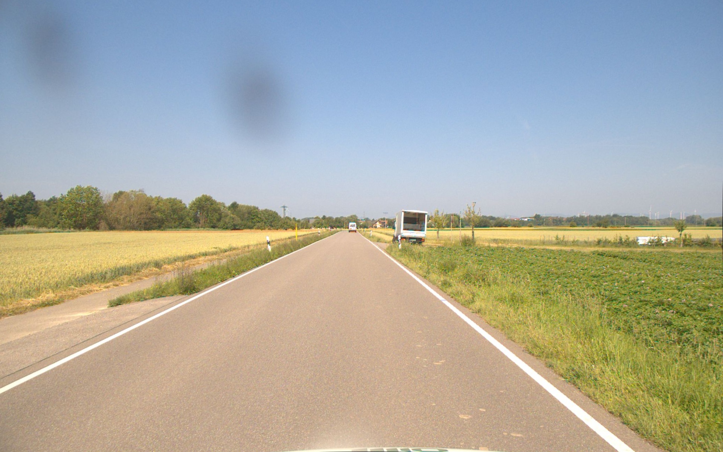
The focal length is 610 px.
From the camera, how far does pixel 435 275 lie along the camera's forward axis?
16790mm

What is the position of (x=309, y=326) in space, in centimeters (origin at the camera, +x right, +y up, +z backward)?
(-87, -148, -908)

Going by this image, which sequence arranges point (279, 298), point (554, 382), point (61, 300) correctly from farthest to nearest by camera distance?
point (61, 300), point (279, 298), point (554, 382)

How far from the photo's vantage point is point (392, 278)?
1749 cm

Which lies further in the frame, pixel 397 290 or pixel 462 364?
pixel 397 290

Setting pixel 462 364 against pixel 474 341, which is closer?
pixel 462 364

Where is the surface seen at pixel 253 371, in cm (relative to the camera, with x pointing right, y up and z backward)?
(-122, -152, -651)

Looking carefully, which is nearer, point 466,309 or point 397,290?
point 466,309

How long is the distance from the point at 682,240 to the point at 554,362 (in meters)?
57.5

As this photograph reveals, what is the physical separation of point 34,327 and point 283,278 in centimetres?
733

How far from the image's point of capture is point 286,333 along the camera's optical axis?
854cm

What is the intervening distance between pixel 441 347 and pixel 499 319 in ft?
7.33

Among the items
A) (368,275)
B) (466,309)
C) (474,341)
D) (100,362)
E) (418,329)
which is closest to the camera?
(100,362)

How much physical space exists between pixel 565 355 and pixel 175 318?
263 inches

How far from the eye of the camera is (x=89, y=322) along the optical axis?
36.1 ft

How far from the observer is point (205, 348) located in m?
7.76

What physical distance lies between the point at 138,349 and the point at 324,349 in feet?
8.28

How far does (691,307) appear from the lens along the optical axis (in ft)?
39.8

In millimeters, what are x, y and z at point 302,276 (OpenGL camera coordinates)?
(-1920, -1540, -18082)

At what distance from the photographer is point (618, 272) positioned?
20.3 meters

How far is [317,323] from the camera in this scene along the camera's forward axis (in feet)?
30.5

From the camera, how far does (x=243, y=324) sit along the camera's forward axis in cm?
961

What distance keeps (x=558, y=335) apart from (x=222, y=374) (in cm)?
387
